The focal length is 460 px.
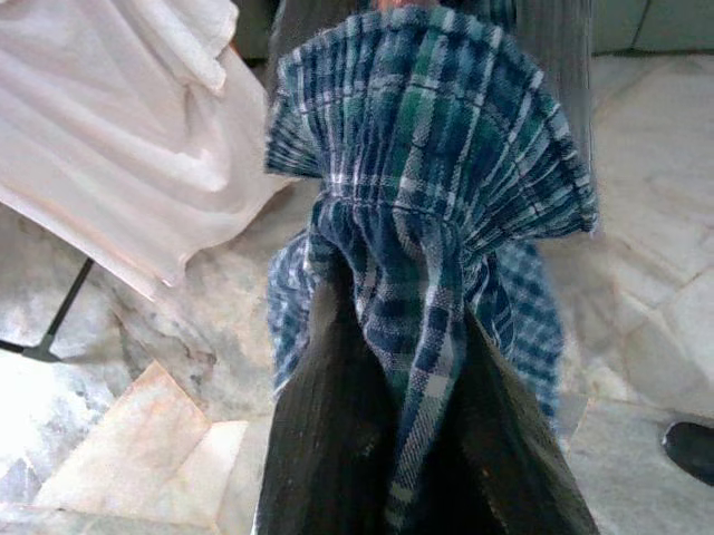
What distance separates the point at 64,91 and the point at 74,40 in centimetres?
6.9

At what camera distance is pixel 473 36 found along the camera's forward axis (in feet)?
0.228

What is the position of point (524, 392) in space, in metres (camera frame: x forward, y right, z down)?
(0.060, 0.022, 0.017)

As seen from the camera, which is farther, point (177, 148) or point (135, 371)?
point (135, 371)

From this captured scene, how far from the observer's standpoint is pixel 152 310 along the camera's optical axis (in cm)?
97.2

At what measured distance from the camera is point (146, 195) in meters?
0.757

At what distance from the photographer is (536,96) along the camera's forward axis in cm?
7.4

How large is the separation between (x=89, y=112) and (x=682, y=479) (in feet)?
3.107

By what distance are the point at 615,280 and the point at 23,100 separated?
2.983 feet

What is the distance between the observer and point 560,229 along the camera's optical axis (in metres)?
0.091

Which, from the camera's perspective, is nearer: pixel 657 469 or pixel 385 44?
pixel 385 44

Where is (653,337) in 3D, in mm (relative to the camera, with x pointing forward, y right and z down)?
(692, 453, 110)

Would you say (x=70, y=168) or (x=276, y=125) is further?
(x=70, y=168)

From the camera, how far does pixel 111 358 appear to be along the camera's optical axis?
37.34 inches

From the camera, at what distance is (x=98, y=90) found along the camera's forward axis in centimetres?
61.2

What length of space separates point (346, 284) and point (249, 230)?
0.952 meters

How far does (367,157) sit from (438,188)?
0.041 ft

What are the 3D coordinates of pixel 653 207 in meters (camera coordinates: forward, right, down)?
(0.792, 0.518, -0.103)

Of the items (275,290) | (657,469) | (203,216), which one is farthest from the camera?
(203,216)

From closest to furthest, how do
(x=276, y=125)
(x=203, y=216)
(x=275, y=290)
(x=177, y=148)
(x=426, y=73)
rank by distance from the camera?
1. (x=426, y=73)
2. (x=276, y=125)
3. (x=275, y=290)
4. (x=177, y=148)
5. (x=203, y=216)

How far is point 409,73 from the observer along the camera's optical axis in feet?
0.230

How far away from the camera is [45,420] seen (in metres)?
0.929

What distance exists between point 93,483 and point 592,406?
890 millimetres
